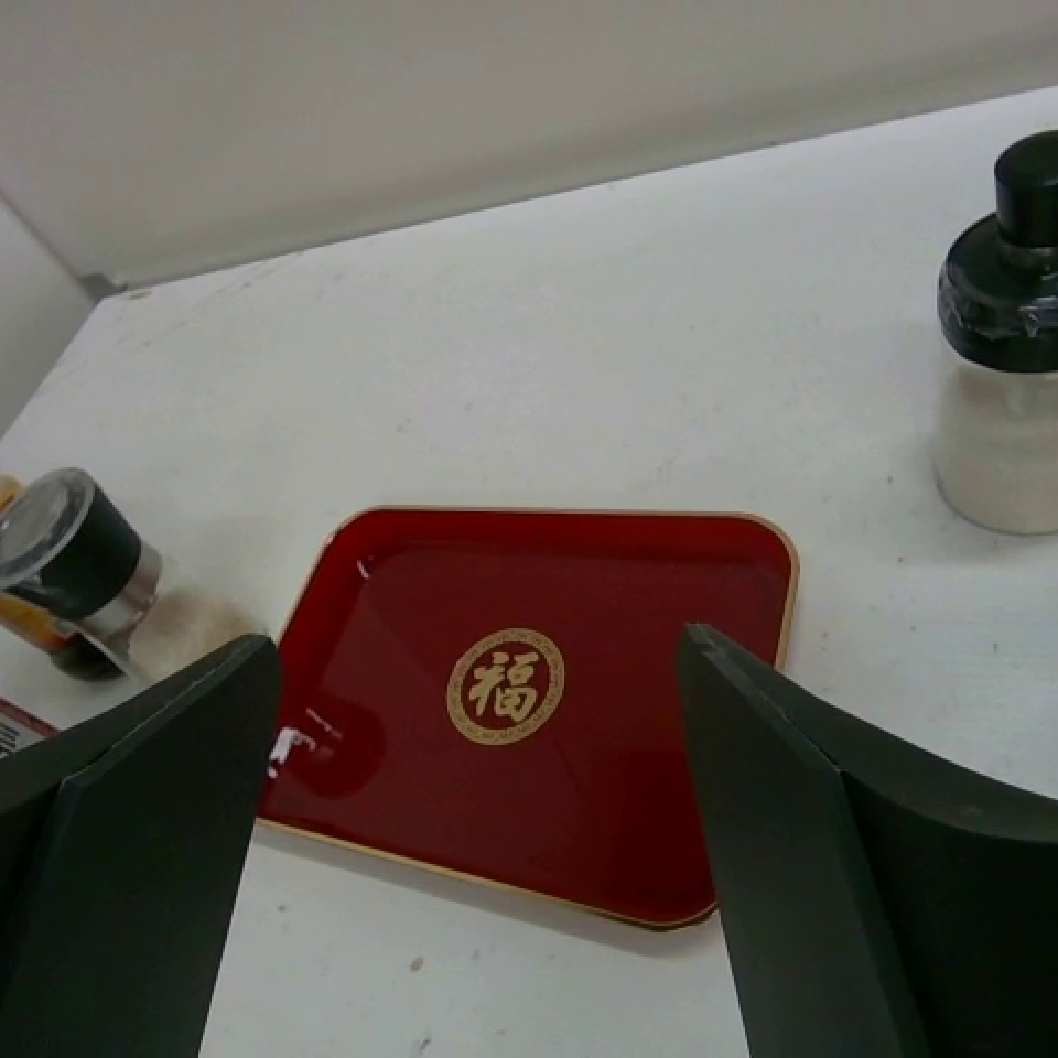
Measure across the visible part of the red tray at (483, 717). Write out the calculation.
Real span ≈ 16.4 cm
Edge pixels: (470, 877), (567, 515)
Apparent span = √((567 - 470)² + (877 - 515)²) = 375 px
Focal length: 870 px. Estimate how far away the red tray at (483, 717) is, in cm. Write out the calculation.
Depth = focal length · real span / apparent span = 870 · 16.4 / 375 = 38.0 cm
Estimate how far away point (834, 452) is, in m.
0.384
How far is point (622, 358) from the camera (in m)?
0.474
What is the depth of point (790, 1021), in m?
0.093
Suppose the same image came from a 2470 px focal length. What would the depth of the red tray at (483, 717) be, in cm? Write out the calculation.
Depth = focal length · real span / apparent span = 2470 · 16.4 / 375 = 108.0 cm
